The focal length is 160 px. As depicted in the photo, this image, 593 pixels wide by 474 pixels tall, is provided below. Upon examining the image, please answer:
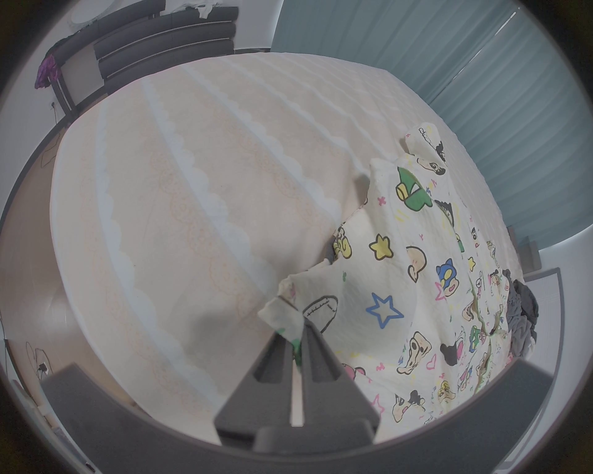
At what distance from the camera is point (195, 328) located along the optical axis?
0.081m

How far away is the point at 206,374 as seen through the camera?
0.241 ft

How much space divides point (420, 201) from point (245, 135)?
18.2 cm

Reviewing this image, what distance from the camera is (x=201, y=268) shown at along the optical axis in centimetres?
9.3

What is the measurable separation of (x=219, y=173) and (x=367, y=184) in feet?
0.483

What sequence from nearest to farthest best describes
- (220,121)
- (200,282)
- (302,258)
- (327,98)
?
(200,282)
(302,258)
(220,121)
(327,98)

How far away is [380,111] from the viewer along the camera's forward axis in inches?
9.96

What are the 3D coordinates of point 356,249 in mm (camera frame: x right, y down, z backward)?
(45, 9, -114)

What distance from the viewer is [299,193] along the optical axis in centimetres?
13.2

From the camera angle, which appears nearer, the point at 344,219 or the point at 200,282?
the point at 200,282

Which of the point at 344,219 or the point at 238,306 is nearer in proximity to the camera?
the point at 238,306

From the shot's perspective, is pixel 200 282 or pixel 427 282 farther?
pixel 427 282

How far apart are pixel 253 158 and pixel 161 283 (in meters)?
0.121

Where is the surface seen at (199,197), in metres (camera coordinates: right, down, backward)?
(-0.072, -0.030, -0.107)

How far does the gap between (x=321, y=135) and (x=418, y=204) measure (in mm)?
131

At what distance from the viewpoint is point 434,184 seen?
16.6cm

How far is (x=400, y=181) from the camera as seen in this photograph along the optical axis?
0.417 ft

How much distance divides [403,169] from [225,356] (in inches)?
8.14

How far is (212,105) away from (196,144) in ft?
0.248

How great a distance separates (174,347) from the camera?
0.073m

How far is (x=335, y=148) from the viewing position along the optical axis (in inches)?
6.54

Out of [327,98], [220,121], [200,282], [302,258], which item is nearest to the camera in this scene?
[200,282]

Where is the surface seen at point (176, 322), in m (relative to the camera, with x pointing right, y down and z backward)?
(-0.075, 0.054, -0.078)
